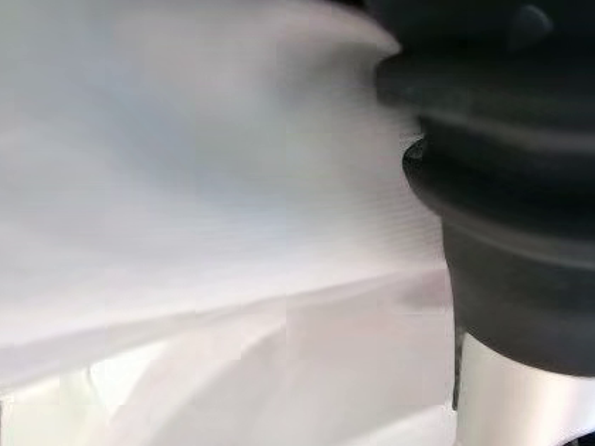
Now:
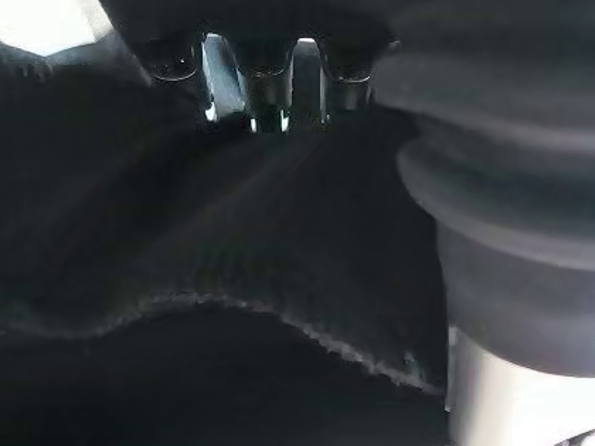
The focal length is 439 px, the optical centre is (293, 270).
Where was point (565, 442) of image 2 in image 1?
on the gripper
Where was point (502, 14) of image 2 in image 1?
on the gripper
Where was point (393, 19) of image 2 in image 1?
on the gripper
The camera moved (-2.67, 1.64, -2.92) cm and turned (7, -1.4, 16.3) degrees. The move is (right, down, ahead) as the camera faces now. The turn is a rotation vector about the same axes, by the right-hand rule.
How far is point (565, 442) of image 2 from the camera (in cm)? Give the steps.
Same point in image 1: it moves with the camera, so can't triangulate
Depth ≈ 7.9 cm
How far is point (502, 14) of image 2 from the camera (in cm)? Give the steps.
Same point in image 1: it moves with the camera, so can't triangulate
Depth ≈ 4.5 cm
